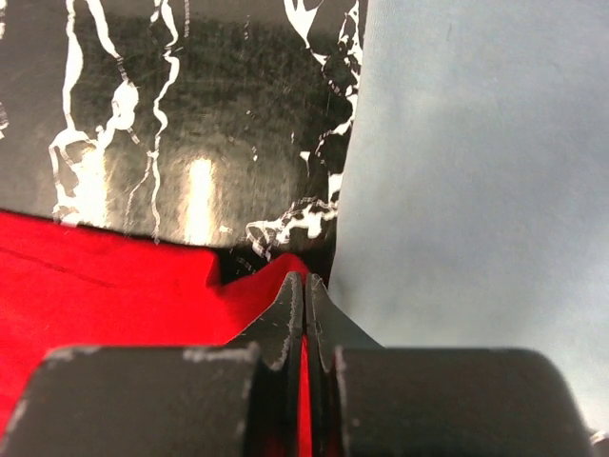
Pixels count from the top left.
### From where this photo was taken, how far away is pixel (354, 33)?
14.2 cm

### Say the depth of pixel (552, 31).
10.6 cm

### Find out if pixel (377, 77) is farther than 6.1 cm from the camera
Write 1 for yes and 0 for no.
1

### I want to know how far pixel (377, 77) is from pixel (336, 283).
7.8 cm

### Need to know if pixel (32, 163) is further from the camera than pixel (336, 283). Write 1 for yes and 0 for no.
1

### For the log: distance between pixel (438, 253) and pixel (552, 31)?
7.6 cm

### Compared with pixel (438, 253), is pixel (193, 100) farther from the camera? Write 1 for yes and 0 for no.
1

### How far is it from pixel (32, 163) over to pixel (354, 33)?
16.5 cm

